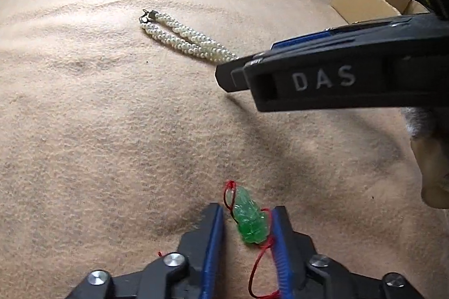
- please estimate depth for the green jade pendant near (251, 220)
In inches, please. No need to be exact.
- That's 4 inches.
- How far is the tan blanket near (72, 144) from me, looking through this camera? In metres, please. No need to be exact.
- That's 0.12 metres.
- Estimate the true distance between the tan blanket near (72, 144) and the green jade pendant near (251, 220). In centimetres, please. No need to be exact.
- Around 11 centimetres.
